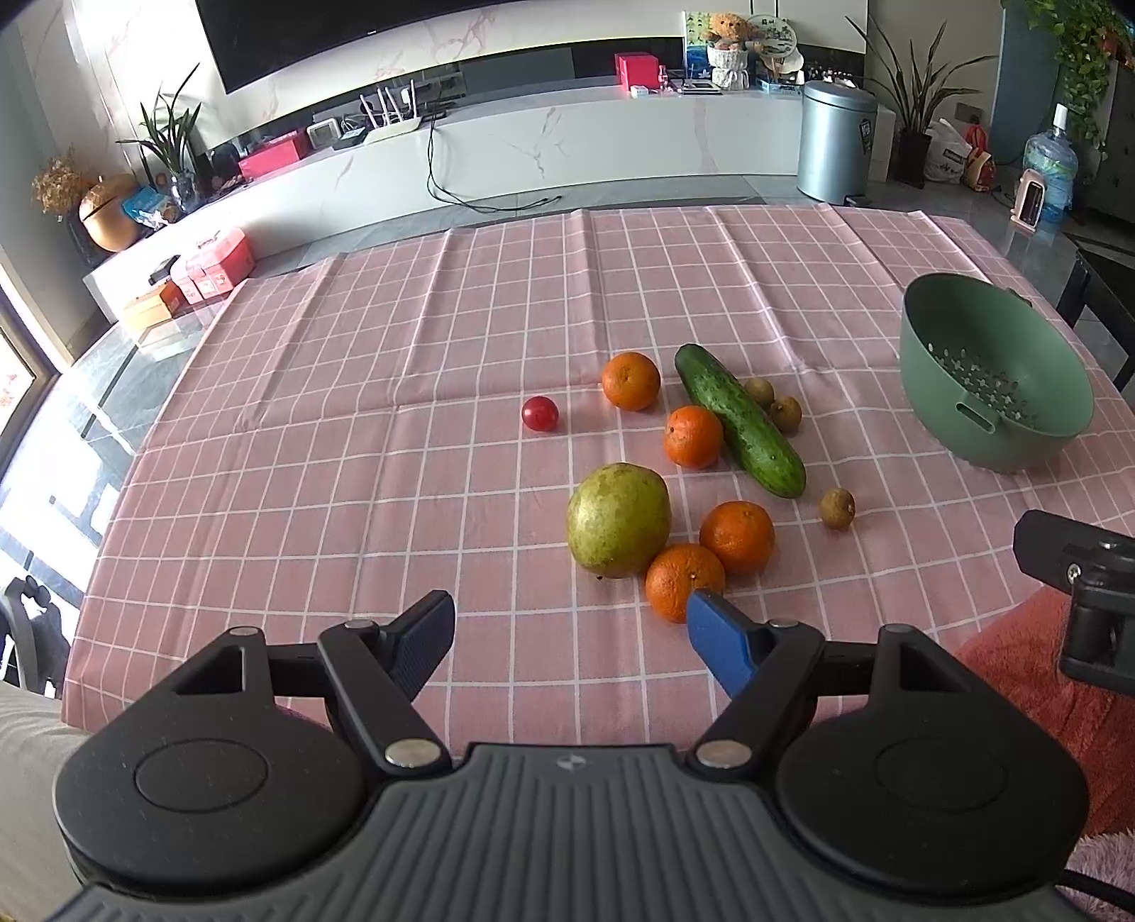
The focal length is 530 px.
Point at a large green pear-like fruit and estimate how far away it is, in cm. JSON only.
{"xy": [621, 510], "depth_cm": 29.4}
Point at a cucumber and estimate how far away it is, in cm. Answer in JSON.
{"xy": [758, 446], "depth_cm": 34.0}
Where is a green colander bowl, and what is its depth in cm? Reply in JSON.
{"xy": [991, 379], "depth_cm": 38.8}
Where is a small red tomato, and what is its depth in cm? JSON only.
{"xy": [541, 414], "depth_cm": 39.9}
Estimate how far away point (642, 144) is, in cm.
151.5
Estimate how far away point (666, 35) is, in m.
1.38
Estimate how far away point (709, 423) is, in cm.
35.0
